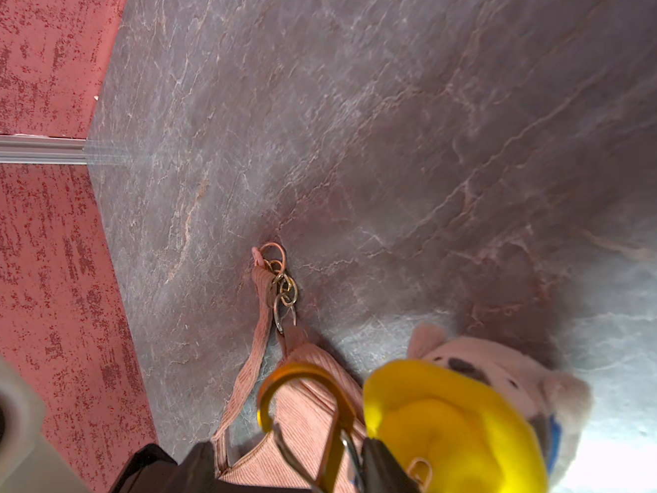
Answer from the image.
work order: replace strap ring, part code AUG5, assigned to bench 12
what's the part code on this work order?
the part code is AUG5.
If the gripper were to line up with the orange clip @ (308, 444), would it shift left or right?
right
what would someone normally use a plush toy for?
it's normally used for playing with or cuddling.
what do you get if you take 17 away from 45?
28
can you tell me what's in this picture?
a gripper is over a grey marbled surface with a pinkish fabric item with metal rings, a yellow-orange clip, and a plush toy with a bright yellow part, next to a worn-looking red area.
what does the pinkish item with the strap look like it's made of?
it looks like it's made of ribbed fabric, with metal rings attached.
